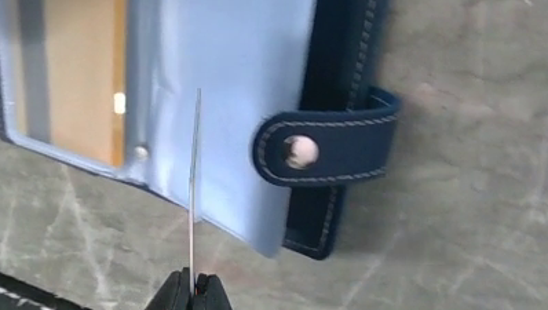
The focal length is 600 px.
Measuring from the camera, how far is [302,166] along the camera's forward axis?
0.163 m

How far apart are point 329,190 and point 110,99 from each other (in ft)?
0.283

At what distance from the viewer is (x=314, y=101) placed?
18.3 cm

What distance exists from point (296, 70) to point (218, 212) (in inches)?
2.48

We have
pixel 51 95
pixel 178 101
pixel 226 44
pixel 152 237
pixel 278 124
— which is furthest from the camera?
pixel 152 237

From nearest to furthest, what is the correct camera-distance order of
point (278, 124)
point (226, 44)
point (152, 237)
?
point (278, 124) → point (226, 44) → point (152, 237)

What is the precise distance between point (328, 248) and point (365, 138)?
0.052m

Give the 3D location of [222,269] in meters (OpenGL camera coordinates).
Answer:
(-0.021, -0.046, -0.237)

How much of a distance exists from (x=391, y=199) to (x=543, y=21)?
0.066 meters

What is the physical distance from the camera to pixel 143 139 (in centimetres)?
21.8

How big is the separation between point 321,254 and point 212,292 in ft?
0.297

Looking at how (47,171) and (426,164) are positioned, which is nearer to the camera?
(426,164)

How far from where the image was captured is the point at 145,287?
0.853 feet

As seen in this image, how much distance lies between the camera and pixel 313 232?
0.203 m

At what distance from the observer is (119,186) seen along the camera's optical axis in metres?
0.245

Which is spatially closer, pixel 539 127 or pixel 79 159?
pixel 539 127

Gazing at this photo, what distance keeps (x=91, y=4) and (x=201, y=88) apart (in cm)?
5.0

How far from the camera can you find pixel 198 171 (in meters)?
0.206

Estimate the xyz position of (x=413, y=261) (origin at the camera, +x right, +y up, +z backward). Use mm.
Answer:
(45, -35, -199)

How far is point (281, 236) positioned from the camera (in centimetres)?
19.6

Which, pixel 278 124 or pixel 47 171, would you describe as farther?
pixel 47 171

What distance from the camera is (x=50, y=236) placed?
10.86 inches

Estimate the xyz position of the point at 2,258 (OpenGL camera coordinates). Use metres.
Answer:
(-0.144, -0.054, -0.301)
